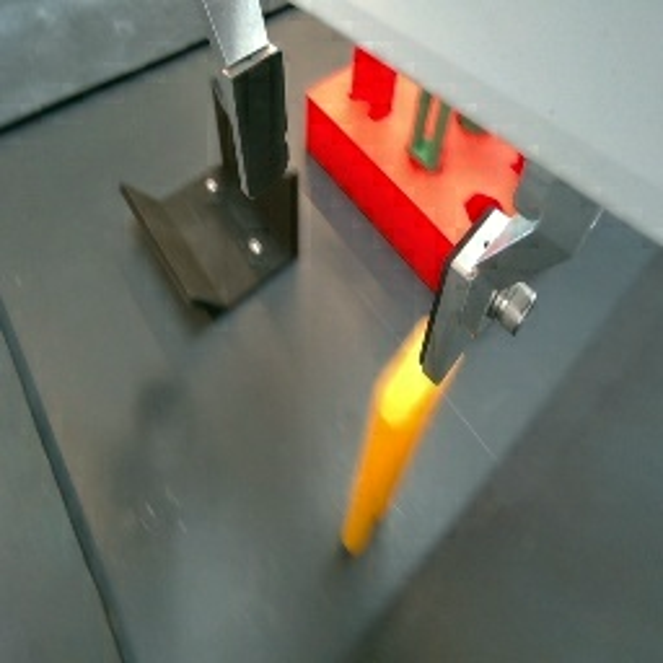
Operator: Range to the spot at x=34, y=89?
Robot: 17.0 in
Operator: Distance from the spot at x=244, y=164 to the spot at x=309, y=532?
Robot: 7.3 in
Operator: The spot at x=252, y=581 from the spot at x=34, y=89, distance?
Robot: 17.6 in
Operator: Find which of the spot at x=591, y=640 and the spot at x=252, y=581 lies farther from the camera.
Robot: the spot at x=252, y=581
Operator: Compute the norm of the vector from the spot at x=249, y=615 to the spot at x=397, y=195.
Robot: 10.4 in
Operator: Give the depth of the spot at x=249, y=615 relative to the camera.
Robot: 9.7 in
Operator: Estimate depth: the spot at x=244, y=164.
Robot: 6.6 in
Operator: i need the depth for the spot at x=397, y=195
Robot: 13.7 in
